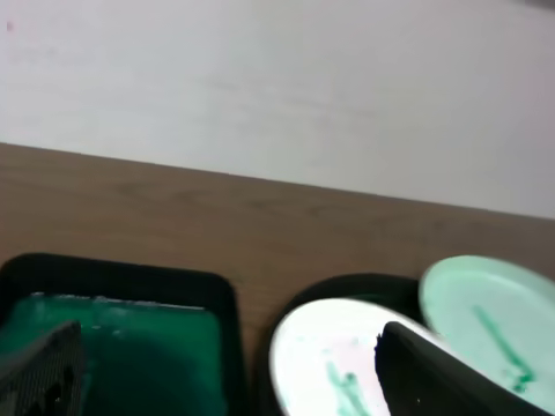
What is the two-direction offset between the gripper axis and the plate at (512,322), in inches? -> Move the gripper 11.8 inches right and 8.3 inches down.
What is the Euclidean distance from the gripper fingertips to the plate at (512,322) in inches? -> It measures 17.0 inches.
